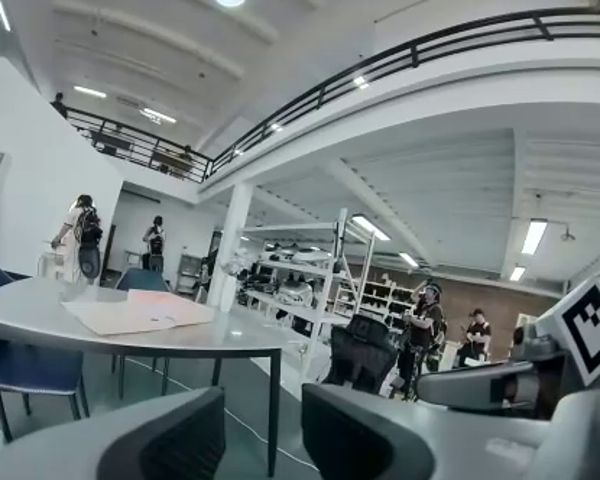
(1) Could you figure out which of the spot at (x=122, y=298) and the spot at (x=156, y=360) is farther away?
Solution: spot at (x=156, y=360)
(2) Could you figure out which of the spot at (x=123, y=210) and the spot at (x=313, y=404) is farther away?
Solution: spot at (x=123, y=210)
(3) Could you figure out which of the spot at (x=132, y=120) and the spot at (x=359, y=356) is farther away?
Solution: spot at (x=132, y=120)
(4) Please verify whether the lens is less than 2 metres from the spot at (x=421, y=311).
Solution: No.
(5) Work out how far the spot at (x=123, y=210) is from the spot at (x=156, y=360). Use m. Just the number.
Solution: 4.63
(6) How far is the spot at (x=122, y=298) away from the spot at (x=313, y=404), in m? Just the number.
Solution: 1.06
